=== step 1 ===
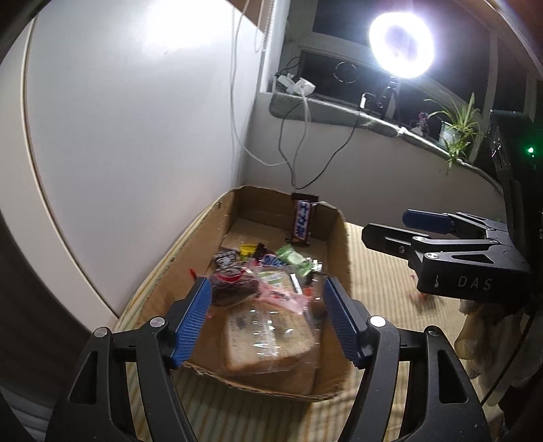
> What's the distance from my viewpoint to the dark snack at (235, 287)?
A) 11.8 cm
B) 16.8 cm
B) 16.8 cm
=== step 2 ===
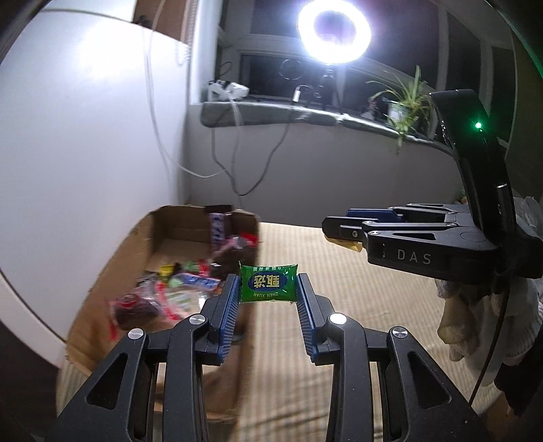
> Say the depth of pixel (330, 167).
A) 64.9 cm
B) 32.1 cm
A) 64.9 cm
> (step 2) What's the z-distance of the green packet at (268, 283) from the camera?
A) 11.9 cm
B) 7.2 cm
A) 11.9 cm
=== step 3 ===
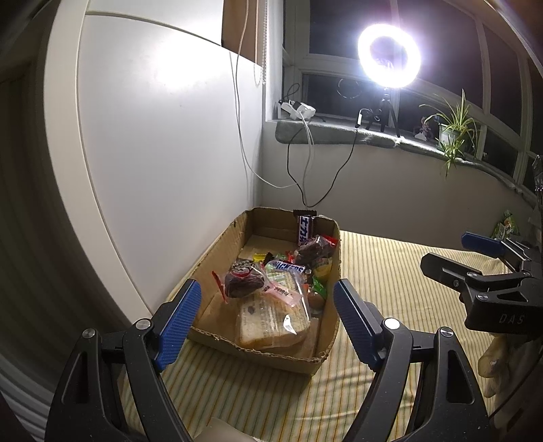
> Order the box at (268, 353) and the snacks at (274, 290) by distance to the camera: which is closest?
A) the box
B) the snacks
A) the box
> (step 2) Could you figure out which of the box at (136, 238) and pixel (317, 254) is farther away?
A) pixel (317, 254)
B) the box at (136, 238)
A) pixel (317, 254)
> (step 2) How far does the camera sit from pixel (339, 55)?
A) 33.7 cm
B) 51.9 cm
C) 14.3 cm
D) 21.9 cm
B) 51.9 cm
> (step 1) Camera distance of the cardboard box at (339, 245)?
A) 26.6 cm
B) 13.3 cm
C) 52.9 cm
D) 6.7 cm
A) 26.6 cm
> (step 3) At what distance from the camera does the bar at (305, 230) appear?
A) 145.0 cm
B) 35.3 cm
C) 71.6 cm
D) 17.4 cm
B) 35.3 cm
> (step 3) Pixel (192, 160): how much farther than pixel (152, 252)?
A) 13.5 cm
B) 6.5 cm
B) 6.5 cm
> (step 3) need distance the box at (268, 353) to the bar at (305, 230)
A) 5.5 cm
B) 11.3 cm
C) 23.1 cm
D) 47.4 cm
C) 23.1 cm
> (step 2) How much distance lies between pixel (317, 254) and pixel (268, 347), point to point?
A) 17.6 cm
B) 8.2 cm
A) 17.6 cm
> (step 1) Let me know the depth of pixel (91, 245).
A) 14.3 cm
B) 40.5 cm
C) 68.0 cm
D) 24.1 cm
A) 14.3 cm
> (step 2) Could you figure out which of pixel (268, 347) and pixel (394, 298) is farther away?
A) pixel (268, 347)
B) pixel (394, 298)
B) pixel (394, 298)
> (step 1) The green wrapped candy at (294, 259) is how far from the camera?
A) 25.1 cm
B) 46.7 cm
A) 25.1 cm
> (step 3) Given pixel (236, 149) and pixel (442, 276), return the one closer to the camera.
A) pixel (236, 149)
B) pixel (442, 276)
B) pixel (442, 276)
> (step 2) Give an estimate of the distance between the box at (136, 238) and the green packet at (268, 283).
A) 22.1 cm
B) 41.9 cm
A) 22.1 cm
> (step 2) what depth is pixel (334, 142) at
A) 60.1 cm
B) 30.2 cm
A) 60.1 cm
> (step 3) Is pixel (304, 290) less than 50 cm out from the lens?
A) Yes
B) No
A) Yes
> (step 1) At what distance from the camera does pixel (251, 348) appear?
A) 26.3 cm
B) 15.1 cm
B) 15.1 cm
